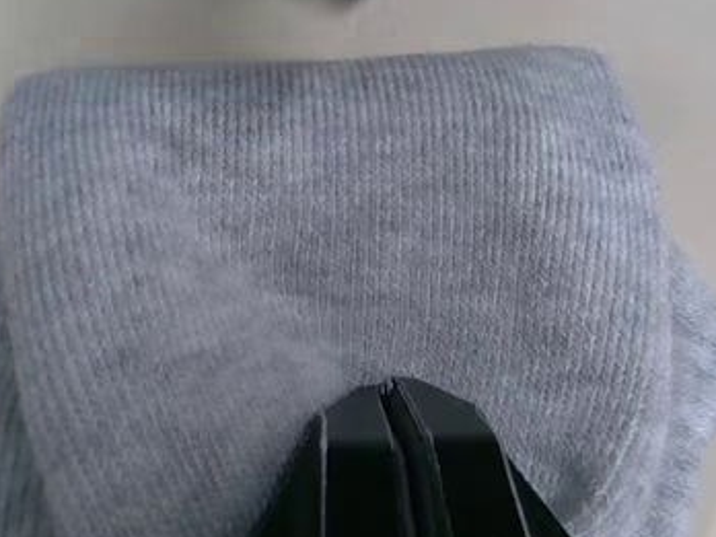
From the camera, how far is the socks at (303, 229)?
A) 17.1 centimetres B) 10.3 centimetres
B
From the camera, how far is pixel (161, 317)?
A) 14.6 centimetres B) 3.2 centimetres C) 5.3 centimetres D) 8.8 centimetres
D
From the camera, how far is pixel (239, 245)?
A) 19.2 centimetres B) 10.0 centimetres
B
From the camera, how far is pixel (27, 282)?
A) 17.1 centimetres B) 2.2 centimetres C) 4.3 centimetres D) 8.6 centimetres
D
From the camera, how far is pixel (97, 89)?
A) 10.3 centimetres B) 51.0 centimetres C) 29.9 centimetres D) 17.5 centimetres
A
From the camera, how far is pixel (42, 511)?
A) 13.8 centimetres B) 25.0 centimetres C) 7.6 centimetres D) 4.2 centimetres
C
